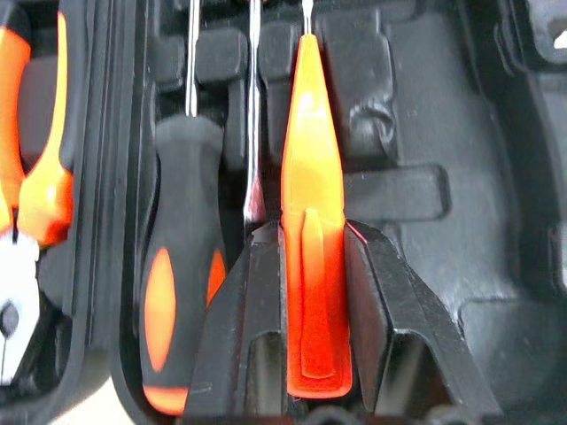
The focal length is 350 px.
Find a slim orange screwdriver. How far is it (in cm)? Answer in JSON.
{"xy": [320, 367], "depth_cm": 8.5}
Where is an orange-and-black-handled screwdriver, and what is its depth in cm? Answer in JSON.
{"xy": [183, 267], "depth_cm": 9.8}
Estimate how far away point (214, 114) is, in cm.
11.9
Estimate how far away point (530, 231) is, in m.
0.099
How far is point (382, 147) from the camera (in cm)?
10.4
